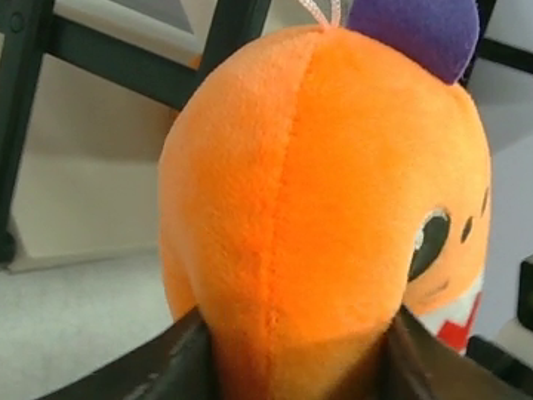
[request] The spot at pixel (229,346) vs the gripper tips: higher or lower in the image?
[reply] lower
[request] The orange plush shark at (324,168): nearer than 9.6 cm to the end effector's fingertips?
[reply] yes
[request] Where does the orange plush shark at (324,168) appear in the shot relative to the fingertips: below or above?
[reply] above
